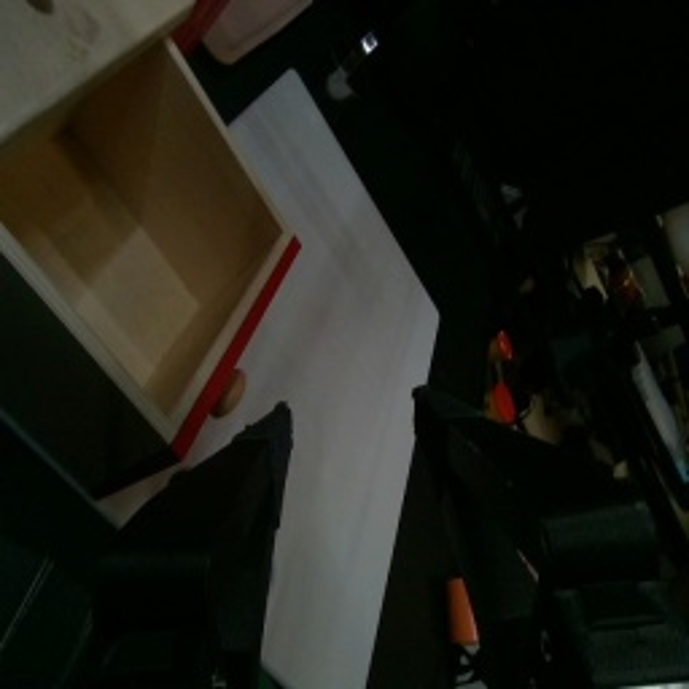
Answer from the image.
Q1. Please report the distance between the lens and the spot at (22,273).
a) 13.2 centimeters
b) 6.7 centimeters
A1. a

Q2. Tell me how far into the scene the spot at (604,593) sits, measured from the camera.
a) 7.1 centimeters
b) 44.9 centimeters
c) 13.1 centimeters
d) 24.2 centimeters
A2. a

Q3. Which lies at a shorter distance from the camera: the spot at (17,437) or the spot at (639,561)?
a) the spot at (17,437)
b) the spot at (639,561)
A3. b

Q4. From this vantage point, how far off is the spot at (125,639)?
a) 11.1 centimeters
b) 6.9 centimeters
c) 2.6 centimeters
d) 4.3 centimeters
A4. b

